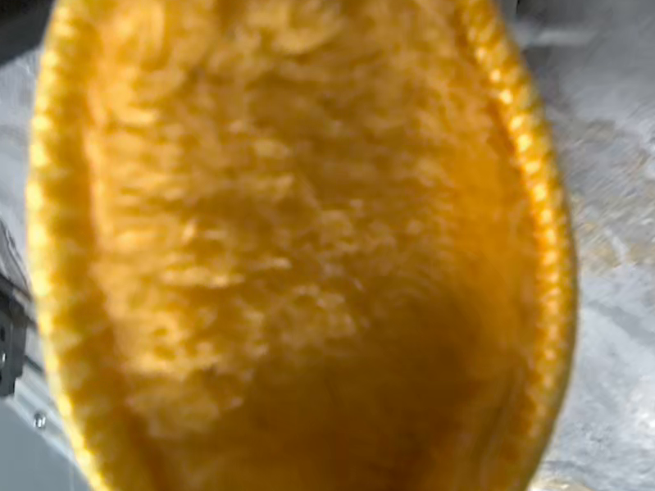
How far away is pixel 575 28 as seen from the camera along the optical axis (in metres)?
0.182

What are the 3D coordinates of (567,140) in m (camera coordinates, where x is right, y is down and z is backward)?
(0.087, -0.035, -0.190)

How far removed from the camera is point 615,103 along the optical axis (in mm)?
180

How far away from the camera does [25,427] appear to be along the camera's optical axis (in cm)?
42.0

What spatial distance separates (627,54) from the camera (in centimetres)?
17.5

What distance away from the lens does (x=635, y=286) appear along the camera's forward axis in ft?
0.618

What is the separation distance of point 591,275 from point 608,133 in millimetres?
48

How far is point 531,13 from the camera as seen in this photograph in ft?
0.618

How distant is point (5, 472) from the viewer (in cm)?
44.8

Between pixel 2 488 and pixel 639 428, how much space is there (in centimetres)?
46.3

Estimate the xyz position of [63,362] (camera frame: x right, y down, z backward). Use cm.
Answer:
(-3.0, 1.2, -6.6)

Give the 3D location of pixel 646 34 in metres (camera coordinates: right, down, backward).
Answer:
(0.106, -0.065, -0.171)

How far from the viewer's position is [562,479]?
217 millimetres

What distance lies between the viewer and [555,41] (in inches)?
7.33
